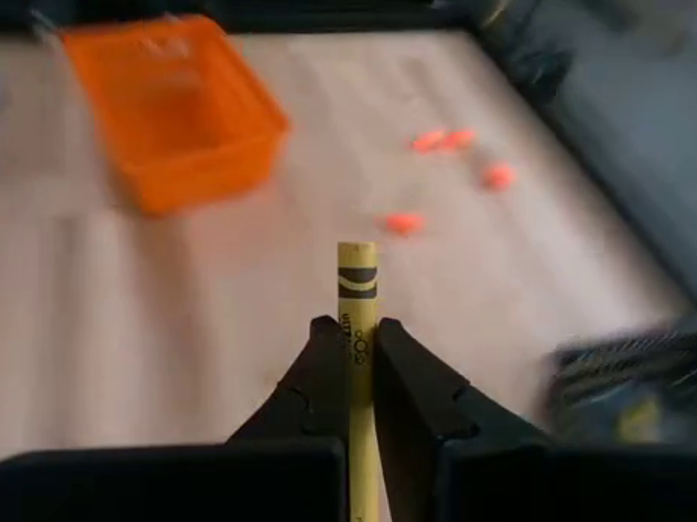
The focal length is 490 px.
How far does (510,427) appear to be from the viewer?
63 mm

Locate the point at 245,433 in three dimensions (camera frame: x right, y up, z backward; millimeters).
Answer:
(-13, -21, -60)

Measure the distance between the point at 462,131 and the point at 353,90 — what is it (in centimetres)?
10.7

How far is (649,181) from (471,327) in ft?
6.217

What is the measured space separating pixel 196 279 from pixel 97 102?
0.581 ft

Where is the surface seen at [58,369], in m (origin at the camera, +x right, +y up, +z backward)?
(-0.156, -0.059, -0.256)

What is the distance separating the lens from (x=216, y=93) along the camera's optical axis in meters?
0.387

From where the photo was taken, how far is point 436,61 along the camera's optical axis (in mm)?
509

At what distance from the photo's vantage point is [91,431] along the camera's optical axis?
24.0 cm

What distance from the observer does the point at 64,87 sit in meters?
0.396

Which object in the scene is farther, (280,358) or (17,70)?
(17,70)

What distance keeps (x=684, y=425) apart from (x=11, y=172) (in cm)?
46.2

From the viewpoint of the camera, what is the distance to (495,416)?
6.6cm

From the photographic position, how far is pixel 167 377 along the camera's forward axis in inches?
10.38

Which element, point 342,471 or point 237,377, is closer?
point 342,471

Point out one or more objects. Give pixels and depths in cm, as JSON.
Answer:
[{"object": "yellow crayon", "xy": [356, 328], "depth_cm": 9.6}]

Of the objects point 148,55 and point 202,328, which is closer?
point 202,328

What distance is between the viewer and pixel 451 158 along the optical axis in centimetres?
41.6
